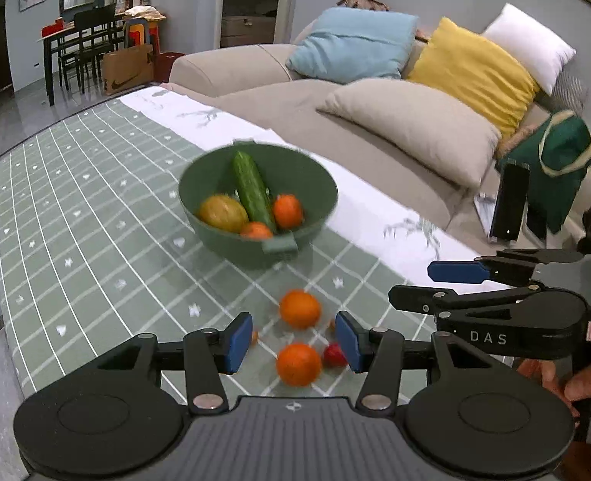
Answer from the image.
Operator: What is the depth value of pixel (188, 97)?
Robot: ~0.741 metres
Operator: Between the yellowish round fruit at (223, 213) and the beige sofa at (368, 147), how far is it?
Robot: ~0.412 metres
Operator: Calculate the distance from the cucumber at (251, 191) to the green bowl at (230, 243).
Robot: ~0.110 metres
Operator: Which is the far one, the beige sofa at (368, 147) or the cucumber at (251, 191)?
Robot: the beige sofa
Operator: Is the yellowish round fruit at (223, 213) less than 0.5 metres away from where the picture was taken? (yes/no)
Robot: yes
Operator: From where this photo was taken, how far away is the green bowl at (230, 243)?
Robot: ~0.282 metres
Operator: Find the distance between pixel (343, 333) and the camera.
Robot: ~0.128 metres
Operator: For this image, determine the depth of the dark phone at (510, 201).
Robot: ~0.421 metres
